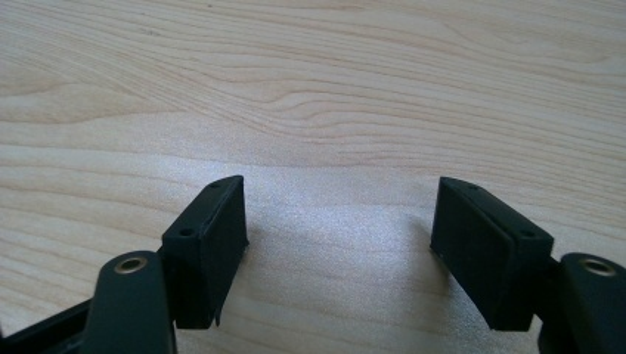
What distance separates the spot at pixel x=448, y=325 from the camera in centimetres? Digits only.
9.2
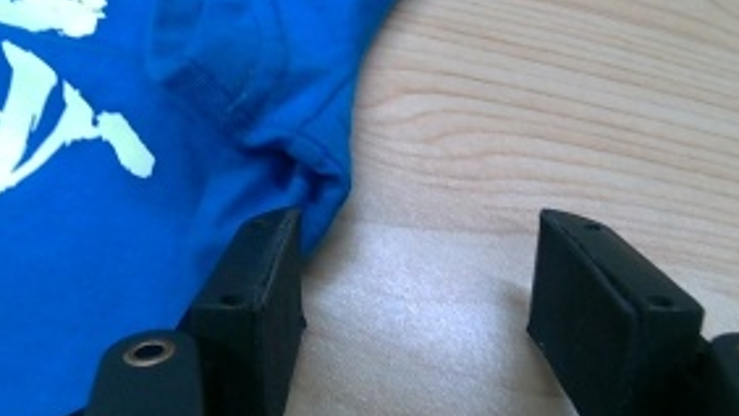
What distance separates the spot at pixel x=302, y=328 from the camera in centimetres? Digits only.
10.8
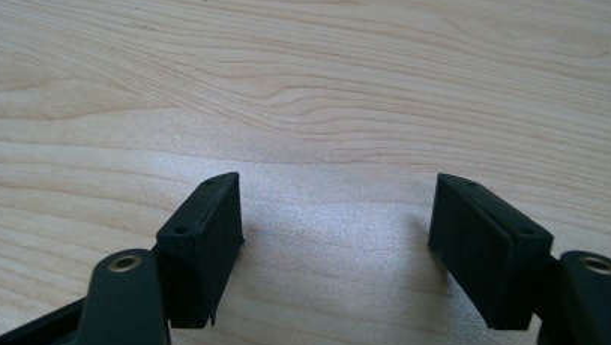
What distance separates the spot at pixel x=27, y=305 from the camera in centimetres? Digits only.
9.5
